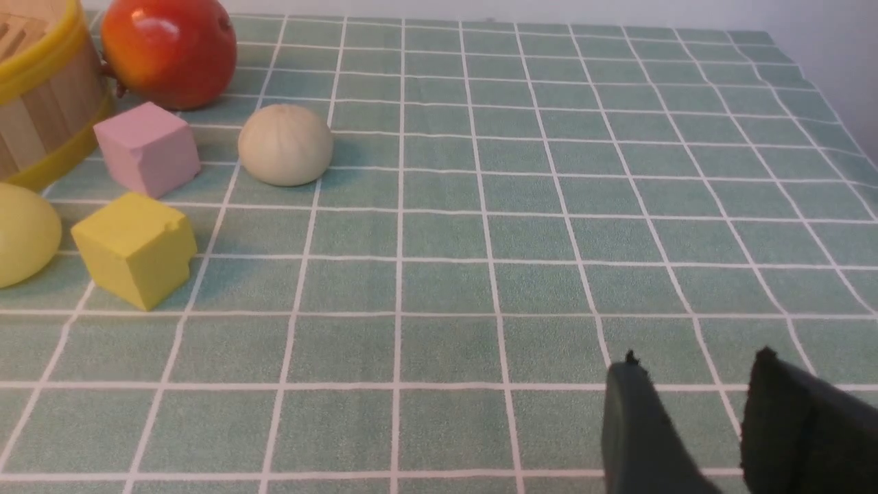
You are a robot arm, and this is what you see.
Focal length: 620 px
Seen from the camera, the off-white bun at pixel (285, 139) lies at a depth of 34.4 cm.
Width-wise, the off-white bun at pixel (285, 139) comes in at 5.2 cm.
